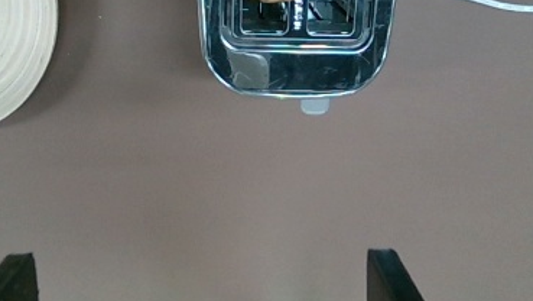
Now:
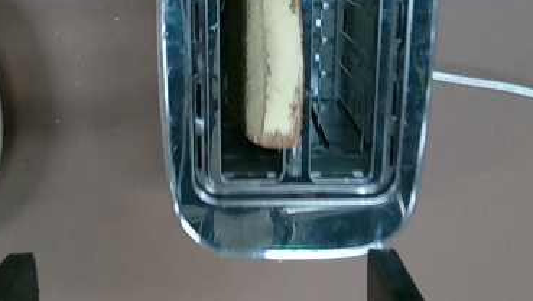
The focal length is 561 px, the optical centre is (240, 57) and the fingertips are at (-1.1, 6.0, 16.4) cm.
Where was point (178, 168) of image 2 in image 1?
[209, 22]
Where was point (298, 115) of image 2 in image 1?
out of view
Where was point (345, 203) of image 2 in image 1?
[334, 51]
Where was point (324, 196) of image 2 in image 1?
[317, 46]
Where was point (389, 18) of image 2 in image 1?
out of view
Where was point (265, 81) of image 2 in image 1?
out of view
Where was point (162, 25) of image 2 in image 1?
out of view
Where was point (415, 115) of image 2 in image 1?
out of view
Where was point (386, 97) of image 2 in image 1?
out of view
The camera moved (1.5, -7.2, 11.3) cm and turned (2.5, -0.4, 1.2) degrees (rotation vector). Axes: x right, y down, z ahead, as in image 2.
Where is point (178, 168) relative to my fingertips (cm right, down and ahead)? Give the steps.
Match in image 1: (209, 22)
Lens distortion: small
Corrected for the turn = (209, 22) rotated by (-2.5, 0.4, -1.2) degrees = (213, 47)
Shift in y = 47 − 168 = -121 px
Pixels from centre = 47 − 57 = -10 px
Depth = (focal length × move down − pixels from centre × move ahead) ÷ shift = (561 × (-7.2) − (-10) × 11.3) ÷ (-121) = (-4039.2 − (-113)) ÷ (-121) = -3926.2 ÷ (-121) = 32.4 cm
Right of the camera = (x − centre x) × depth ÷ focal length = (178 − 240) × 32.4 ÷ 561 = -3.6 cm
Down from the camera = (y − centre y) × depth ÷ focal length = (168 − 57) × 32.4 ÷ 561 = 6.4 cm
From the fingertips = (right, down, depth) − fingertips = (-3.6, 6.4, 32.4) − (-1.1, 6.0, 16.4) = (-2.5, 0.4, 16.0) cm
Would closing now pinch that exact spot? no
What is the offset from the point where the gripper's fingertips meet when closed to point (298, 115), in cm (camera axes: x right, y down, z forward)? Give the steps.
Match in image 1: out of view, so can't triangulate
Estimated depth ≈ 27.5 cm
Right of the camera = (x − centre x) × depth ÷ focal length = (298 − 240) × 27.5 ÷ 561 = 2.8 cm
Down from the camera = (y − centre y) × depth ÷ focal length = (115 − 57) × 27.5 ÷ 561 = 2.8 cm
From the fingertips = (right, down, depth) − fingertips = (2.8, 2.8, 27.5) − (-1.1, 6.0, 16.4) = (3.9, -3.2, 11.1) cm
Would closing now pinch that exact spot? no
